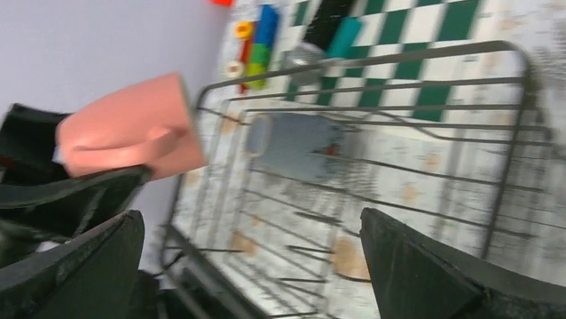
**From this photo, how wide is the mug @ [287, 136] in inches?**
2.5 in.

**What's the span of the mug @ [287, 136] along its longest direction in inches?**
3.7 in.

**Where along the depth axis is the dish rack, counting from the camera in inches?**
20.7 in.

